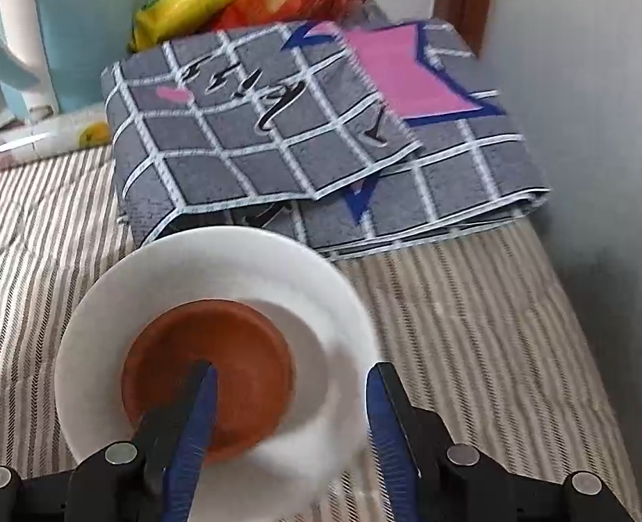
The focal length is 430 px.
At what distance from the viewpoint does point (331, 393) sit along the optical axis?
0.524ft

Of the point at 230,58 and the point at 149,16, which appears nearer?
the point at 230,58

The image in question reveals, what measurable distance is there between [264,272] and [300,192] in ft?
0.225

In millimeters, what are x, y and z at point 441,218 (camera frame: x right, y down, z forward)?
(71, -25, 244)

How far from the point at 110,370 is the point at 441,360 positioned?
0.158 meters

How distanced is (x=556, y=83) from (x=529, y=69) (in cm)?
4.8

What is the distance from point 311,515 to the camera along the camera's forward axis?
6.47 inches

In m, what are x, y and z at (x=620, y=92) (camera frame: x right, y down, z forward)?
(0.252, -0.139, 0.272)

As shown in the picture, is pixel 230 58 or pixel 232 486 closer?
pixel 232 486

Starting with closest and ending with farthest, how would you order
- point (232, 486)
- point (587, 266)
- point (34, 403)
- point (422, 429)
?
point (422, 429) → point (232, 486) → point (34, 403) → point (587, 266)

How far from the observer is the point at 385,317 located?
0.739 ft

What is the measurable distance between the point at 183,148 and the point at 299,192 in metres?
0.068

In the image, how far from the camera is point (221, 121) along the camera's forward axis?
25.1cm

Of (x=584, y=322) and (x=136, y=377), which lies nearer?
(x=136, y=377)

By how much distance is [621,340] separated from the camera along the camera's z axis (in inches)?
12.55

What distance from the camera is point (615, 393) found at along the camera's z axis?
1.062 ft

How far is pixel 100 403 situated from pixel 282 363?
0.247ft

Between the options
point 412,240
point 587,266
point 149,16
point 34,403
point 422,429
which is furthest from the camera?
point 587,266

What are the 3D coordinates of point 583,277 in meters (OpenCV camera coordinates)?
(0.263, 0.016, 0.371)

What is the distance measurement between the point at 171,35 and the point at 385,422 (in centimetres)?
37.2

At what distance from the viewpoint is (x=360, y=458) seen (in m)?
0.180

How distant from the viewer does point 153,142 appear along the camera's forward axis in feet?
0.700

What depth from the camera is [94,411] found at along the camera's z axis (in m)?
0.140
